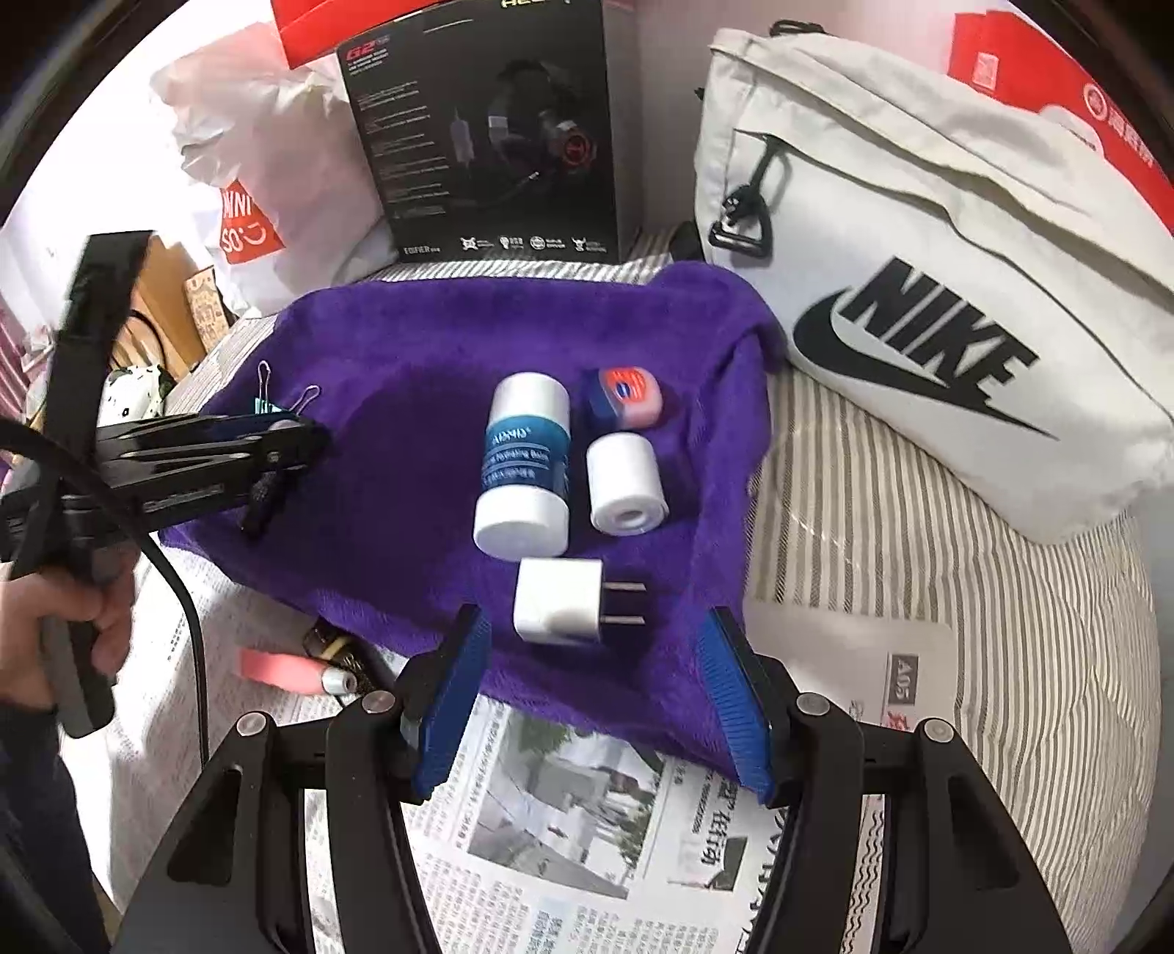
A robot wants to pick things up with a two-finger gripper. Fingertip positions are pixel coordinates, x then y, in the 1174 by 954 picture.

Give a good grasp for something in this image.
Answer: [[566, 504], [682, 486]]

